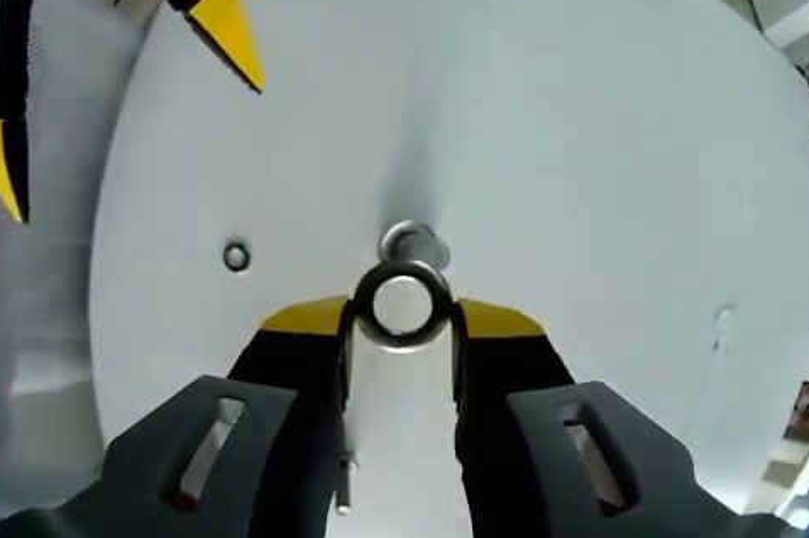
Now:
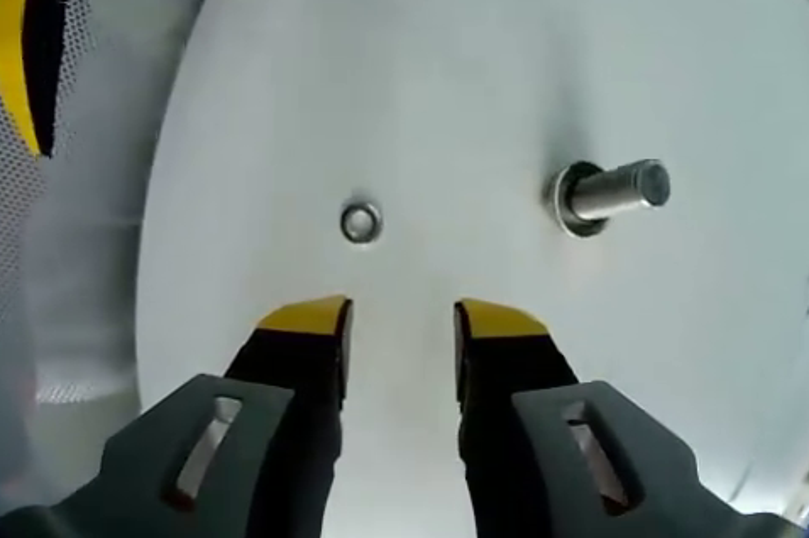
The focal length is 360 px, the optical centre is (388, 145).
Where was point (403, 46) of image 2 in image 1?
[275, 117]
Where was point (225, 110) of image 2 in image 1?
[147, 165]
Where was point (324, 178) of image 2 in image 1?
[212, 222]
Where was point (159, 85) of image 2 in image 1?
[102, 138]
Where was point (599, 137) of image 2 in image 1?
[442, 195]
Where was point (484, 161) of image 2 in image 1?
[331, 214]
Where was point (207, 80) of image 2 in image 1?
[134, 139]
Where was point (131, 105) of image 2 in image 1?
[82, 153]
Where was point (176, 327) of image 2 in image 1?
[118, 324]
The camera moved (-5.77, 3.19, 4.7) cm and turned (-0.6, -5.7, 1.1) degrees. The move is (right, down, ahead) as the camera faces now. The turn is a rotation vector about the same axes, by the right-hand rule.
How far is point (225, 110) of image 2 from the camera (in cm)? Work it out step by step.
In image 1: (147, 165)
Lens distortion: too large to triangulate
Depth by eye ≈ 17.2 cm
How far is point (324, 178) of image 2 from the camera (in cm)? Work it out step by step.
In image 1: (212, 222)
Lens distortion: too large to triangulate
Depth by eye ≈ 16.4 cm
